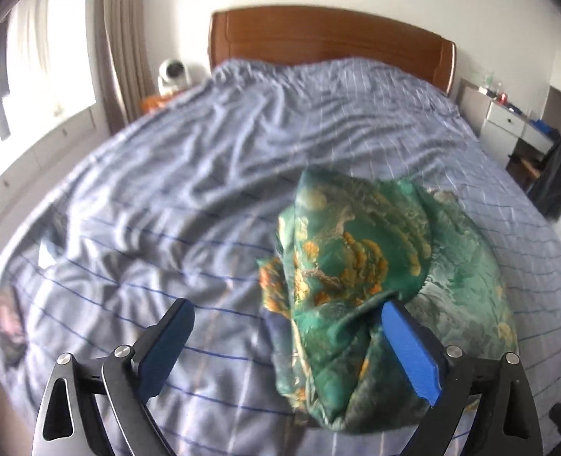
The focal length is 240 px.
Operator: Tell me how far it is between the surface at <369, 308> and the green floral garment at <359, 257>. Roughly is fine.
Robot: 4 cm
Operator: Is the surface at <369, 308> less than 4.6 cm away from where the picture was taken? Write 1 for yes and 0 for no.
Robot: 0
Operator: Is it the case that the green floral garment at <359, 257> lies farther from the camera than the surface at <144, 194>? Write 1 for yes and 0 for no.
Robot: 0
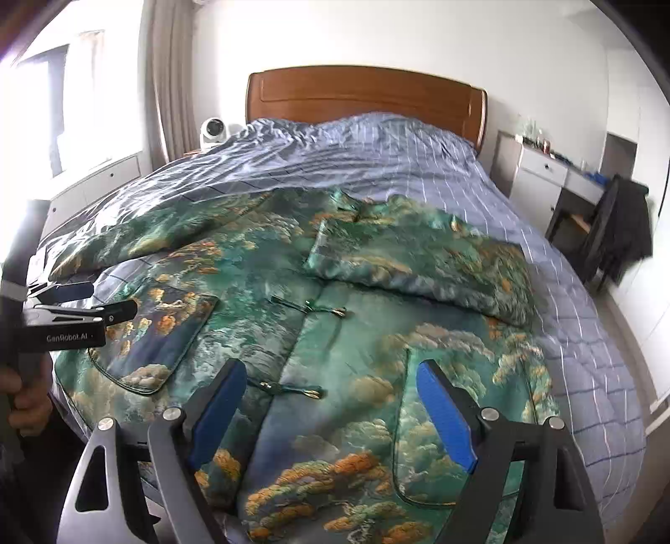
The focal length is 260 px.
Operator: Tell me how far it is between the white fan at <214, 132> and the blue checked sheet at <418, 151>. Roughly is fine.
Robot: 173 cm
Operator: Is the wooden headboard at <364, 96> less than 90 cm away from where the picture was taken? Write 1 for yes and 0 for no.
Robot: 0
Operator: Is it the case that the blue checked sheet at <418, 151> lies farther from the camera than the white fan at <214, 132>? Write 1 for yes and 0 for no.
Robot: 0
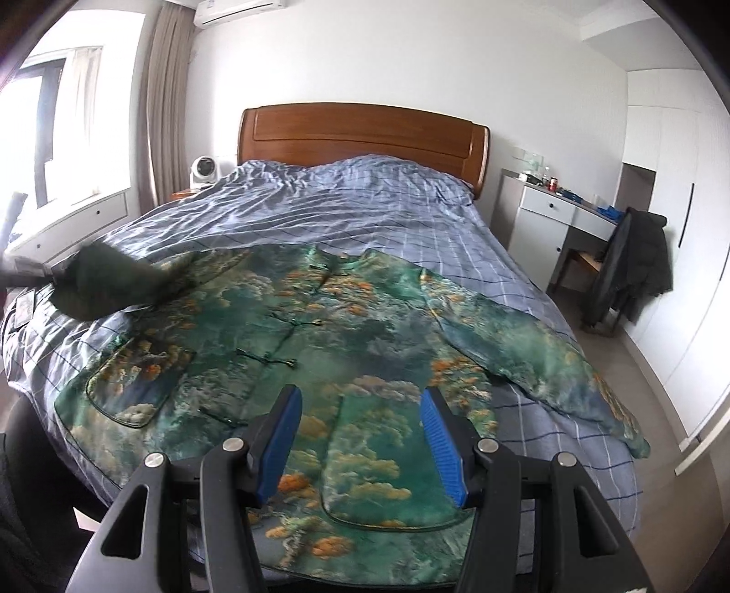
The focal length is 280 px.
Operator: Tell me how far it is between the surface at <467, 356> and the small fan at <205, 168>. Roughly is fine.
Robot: 242 cm
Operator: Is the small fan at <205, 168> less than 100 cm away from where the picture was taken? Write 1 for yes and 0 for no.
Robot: 0
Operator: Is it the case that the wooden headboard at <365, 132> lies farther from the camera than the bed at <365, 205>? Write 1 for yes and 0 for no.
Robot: 1
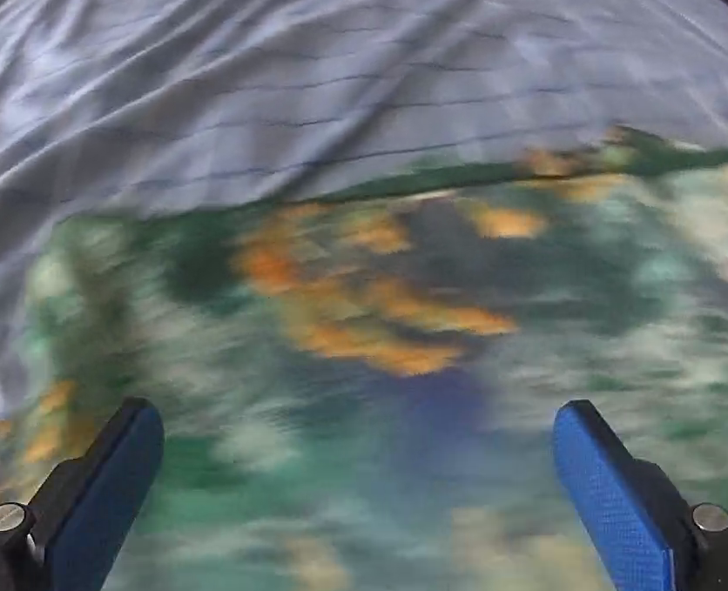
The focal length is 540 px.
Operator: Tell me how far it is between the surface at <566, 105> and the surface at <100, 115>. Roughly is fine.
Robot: 36 cm
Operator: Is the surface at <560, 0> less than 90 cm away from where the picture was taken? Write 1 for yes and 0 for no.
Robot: 1
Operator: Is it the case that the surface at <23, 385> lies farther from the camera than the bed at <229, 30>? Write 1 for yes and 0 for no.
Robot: 0
